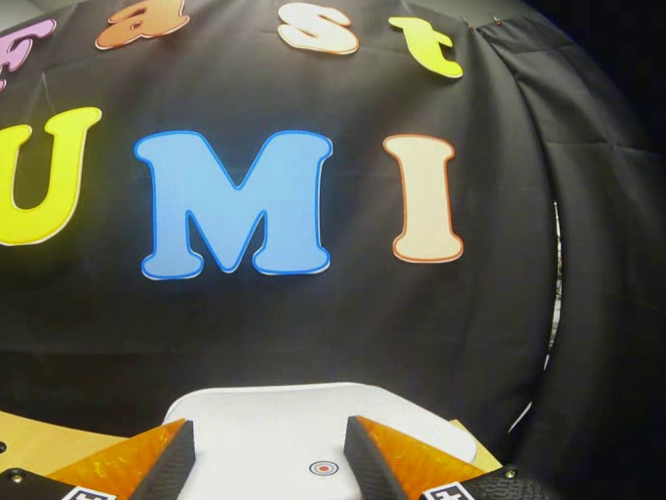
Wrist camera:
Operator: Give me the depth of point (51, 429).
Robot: 0.332 m
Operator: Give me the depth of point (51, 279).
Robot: 0.382 m
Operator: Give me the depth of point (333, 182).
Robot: 0.559 m
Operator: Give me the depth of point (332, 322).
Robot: 0.568 m
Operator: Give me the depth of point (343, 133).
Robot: 0.564 m
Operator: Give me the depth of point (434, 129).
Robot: 0.624 m
